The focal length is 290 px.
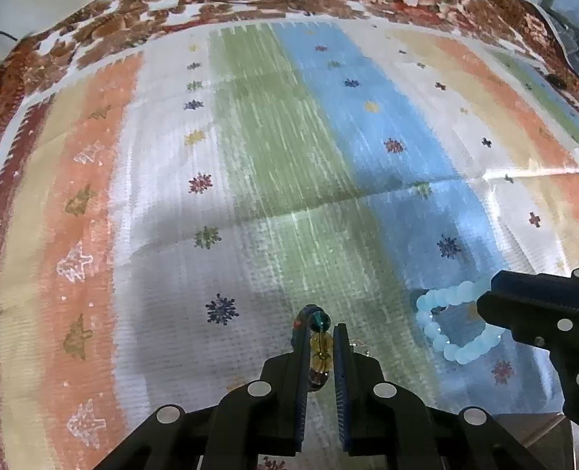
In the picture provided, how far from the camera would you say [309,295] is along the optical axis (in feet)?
0.674

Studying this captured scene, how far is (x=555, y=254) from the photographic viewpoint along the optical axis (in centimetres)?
22.2

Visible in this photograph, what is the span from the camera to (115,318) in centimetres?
19.0

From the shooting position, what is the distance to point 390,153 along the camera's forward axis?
0.896ft

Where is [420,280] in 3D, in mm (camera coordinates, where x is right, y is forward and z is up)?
(102, 211, -35)

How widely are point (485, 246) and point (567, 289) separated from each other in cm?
15.4

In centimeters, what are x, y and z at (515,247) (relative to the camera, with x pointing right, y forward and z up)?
(22.1, 22.5, -0.7)

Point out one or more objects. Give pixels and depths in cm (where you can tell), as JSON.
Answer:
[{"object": "multicoloured bead bracelet", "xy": [319, 346]}, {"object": "striped cloth", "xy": [267, 163], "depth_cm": 26.2}]

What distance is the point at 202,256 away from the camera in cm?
21.7

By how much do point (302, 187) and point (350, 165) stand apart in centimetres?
5.2

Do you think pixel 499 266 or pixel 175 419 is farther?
pixel 499 266

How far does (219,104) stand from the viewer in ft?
1.001

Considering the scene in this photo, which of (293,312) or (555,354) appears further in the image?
(293,312)

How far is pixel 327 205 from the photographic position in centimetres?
24.0

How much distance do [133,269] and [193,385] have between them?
10.2cm

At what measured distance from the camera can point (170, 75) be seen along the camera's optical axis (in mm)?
347

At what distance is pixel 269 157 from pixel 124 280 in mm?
165

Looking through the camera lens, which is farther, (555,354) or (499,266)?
(499,266)
